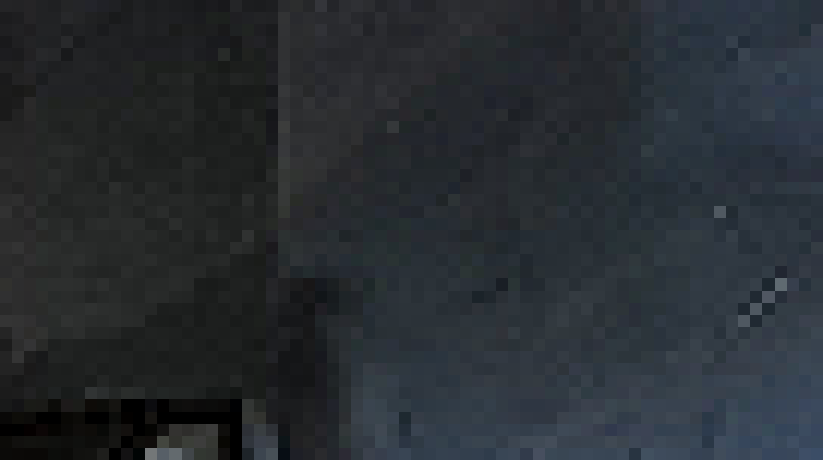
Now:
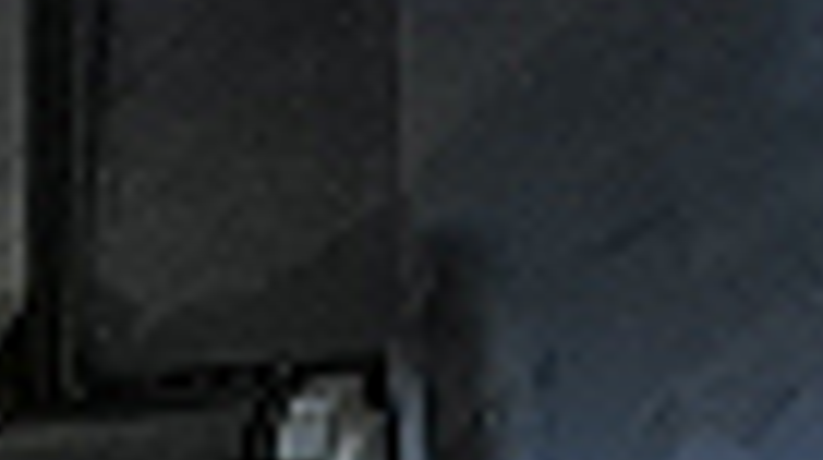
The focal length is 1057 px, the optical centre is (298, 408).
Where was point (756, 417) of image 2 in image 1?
out of view
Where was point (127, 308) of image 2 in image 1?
out of view
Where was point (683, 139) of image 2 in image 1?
[544, 199]
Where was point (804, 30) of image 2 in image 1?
[661, 98]
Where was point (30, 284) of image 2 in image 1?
out of view
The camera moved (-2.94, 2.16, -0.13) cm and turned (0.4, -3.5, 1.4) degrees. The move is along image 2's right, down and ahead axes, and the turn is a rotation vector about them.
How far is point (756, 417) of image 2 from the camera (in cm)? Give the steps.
Same point in image 1: out of view, so can't triangulate
Estimated depth ~ 37.9 cm
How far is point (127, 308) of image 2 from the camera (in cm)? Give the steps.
Same point in image 1: out of view, so can't triangulate
Estimated depth ~ 51.4 cm
